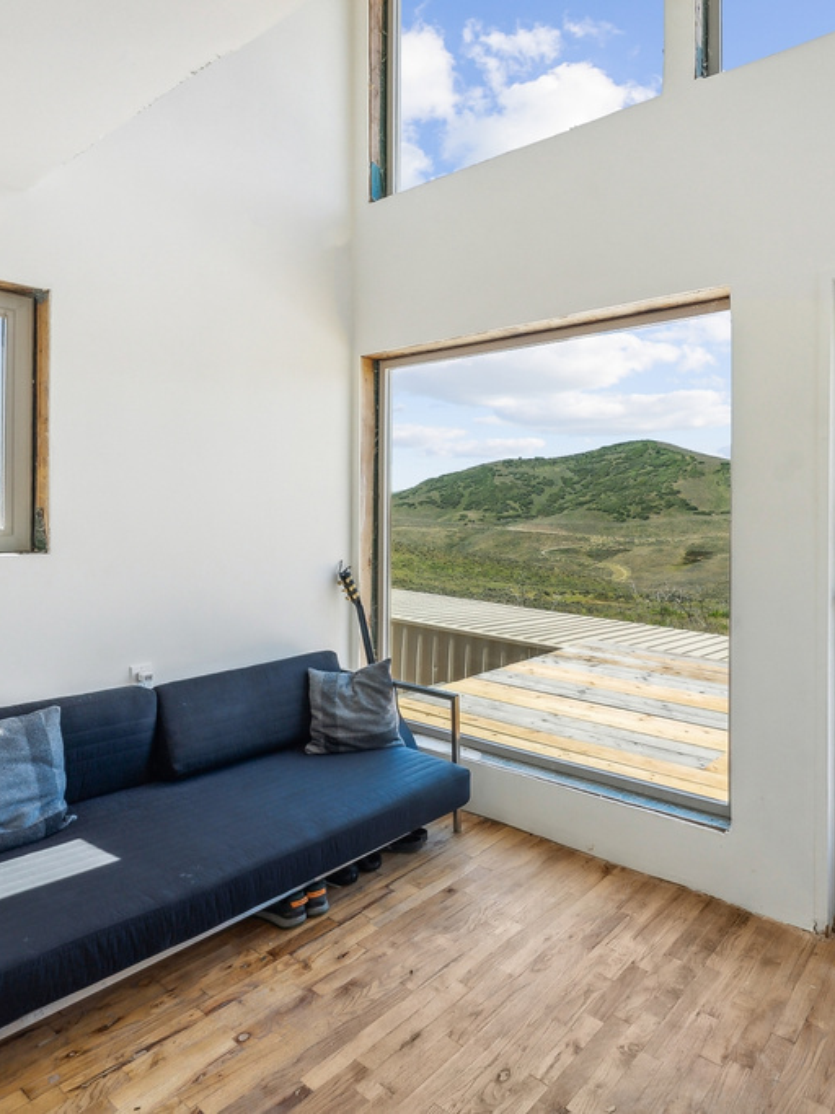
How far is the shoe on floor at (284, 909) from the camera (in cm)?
241.2
